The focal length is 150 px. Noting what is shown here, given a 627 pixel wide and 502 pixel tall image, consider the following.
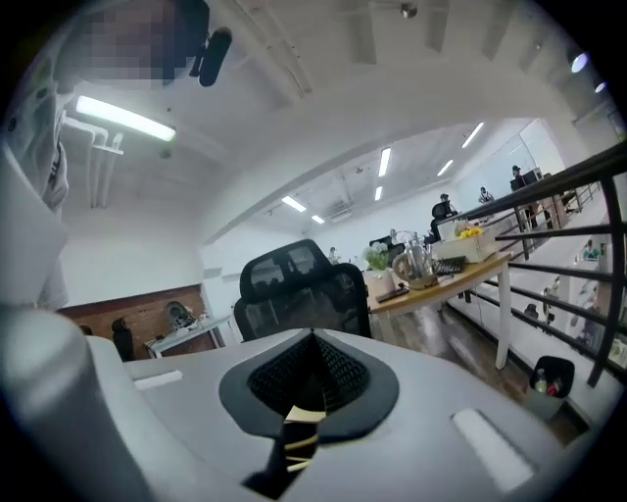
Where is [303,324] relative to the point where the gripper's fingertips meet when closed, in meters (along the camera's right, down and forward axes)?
(-0.040, 0.193, 0.396)

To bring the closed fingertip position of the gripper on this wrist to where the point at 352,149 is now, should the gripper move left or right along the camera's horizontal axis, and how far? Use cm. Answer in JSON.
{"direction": "right", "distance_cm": 42.0}

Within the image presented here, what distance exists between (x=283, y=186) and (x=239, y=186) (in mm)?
816

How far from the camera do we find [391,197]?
175.07 inches

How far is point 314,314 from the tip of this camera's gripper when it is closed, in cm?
42.6

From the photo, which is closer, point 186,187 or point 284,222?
point 186,187

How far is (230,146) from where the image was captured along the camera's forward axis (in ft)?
6.574

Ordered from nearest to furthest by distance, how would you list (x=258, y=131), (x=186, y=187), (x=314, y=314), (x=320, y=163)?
(x=314, y=314)
(x=320, y=163)
(x=258, y=131)
(x=186, y=187)

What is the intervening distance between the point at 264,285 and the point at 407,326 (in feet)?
5.683

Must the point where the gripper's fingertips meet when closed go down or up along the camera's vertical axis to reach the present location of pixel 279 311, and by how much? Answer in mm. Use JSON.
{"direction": "down", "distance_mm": 154}

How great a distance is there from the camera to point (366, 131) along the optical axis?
4.566 feet

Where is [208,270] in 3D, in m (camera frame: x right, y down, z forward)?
(-1.938, 0.262, 2.302)

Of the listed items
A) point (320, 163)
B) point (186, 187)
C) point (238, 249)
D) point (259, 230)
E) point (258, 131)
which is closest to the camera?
point (320, 163)

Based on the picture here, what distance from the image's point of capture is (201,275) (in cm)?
229.7

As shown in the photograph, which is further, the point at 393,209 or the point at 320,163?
the point at 393,209

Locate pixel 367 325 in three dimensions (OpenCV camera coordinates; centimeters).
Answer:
(17.5, 23.7, 46.3)

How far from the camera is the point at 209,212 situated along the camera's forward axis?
90.03 inches

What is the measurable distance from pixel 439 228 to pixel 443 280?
58.3 cm

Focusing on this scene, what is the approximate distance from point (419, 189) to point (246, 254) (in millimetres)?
5737

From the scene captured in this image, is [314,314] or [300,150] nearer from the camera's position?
[314,314]

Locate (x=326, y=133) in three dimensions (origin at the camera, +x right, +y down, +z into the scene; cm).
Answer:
(12.9, -152.2, 154.3)

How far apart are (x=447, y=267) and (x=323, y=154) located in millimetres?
1694

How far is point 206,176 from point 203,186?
203mm

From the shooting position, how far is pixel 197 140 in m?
1.479

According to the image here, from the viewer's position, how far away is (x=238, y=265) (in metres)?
3.248

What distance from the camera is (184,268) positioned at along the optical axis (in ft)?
6.757

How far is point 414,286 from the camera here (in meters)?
0.647
